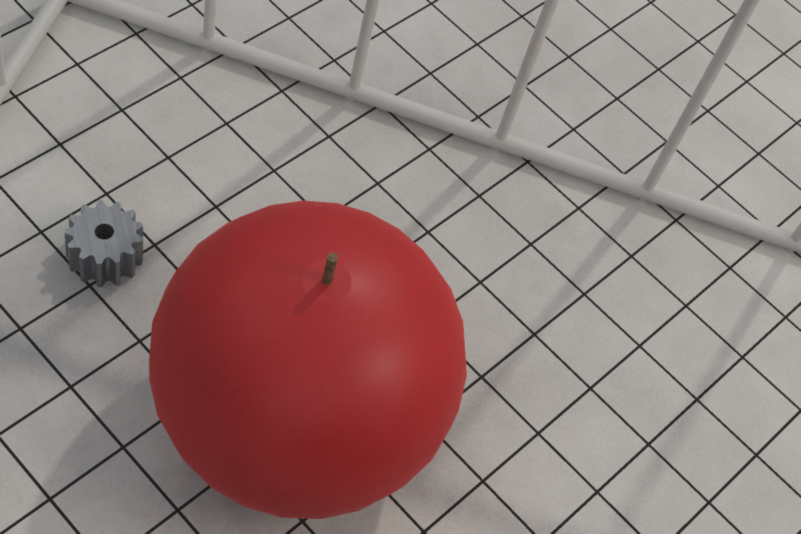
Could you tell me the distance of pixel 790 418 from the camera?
0.395 meters

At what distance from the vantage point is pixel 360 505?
32.0cm

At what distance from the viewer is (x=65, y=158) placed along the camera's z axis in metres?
0.401

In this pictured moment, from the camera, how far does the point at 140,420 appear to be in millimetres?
358

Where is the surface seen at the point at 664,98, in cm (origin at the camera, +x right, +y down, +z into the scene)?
(9.4, -6.0, 46.0)

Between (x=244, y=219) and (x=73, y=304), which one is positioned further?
(x=73, y=304)

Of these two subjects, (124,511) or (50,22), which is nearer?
(124,511)

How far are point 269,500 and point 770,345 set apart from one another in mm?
180

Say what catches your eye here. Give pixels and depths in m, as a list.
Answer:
- gear [104,244]: 0.372 m

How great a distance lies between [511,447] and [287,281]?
104 millimetres

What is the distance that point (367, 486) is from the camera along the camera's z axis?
1.020 ft

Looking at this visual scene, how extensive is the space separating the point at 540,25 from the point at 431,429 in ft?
0.442

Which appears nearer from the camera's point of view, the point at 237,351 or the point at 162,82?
the point at 237,351

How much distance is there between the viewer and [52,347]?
0.365 metres

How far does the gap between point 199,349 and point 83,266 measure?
8.4 centimetres

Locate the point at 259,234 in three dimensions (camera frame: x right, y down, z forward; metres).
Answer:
(-0.034, -0.008, 0.313)

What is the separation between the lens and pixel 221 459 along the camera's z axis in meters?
0.306

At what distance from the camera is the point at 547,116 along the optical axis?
445mm
